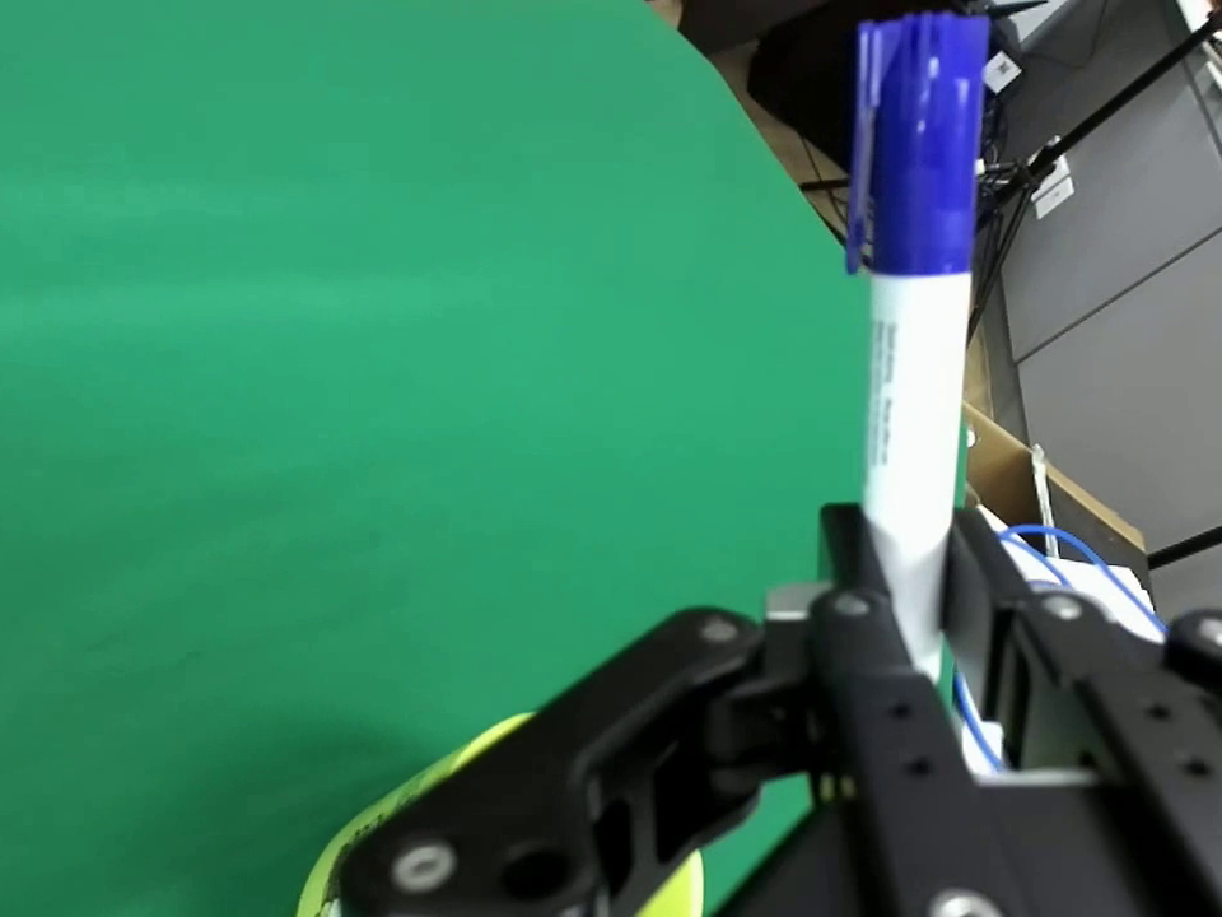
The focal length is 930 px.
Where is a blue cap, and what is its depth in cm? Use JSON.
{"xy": [919, 71], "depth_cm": 13.6}
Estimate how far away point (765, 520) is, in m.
0.510
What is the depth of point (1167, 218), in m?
2.478
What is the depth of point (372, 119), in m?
0.460
